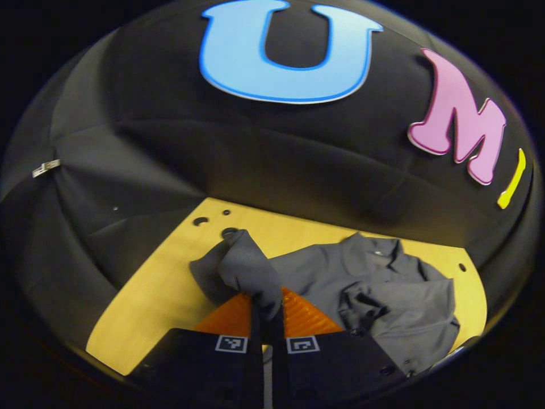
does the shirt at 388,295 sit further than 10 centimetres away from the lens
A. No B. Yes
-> B.
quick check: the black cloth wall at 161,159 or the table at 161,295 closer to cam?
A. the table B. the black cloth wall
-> A.
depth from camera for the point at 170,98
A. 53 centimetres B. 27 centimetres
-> B.
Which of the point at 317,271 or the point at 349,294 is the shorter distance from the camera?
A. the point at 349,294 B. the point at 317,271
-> A.
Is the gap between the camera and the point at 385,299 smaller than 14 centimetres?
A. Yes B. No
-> B.
